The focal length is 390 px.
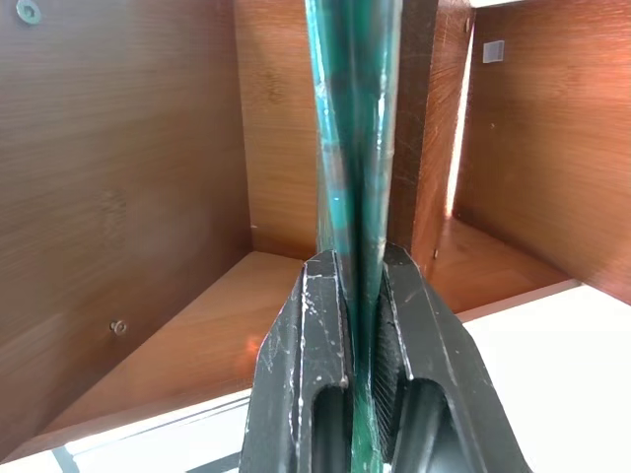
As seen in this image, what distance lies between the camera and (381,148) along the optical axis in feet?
0.214

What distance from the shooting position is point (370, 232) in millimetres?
70

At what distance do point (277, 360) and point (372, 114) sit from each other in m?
0.044

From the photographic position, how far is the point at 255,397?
0.061 m

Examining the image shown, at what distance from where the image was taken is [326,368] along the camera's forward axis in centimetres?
6.1

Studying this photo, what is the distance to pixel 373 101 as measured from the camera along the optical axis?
6.4 cm

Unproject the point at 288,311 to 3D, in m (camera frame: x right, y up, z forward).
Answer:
(-0.005, -0.013, 0.070)

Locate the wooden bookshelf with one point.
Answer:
(129, 177)

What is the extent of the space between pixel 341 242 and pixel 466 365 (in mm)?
29

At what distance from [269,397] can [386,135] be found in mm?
46

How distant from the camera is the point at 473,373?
0.061 m

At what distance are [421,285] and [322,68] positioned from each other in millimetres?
42

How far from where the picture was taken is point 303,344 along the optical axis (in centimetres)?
6.5

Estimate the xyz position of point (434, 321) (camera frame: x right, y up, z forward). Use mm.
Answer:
(21, -15, 68)

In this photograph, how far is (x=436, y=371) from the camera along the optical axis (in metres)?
0.061
